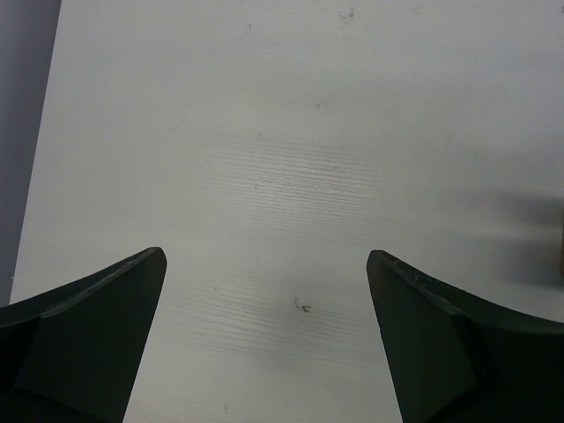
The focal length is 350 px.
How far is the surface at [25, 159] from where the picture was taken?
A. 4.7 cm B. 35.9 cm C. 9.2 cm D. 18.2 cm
B. 35.9 cm
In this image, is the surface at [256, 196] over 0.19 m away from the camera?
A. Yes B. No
A. Yes
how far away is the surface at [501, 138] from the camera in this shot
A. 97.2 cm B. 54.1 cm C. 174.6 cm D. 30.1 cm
D. 30.1 cm
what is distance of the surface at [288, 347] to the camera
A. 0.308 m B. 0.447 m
A. 0.308 m
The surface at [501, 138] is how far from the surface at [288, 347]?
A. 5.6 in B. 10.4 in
B. 10.4 in
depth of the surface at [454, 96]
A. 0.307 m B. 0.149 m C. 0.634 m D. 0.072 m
A. 0.307 m
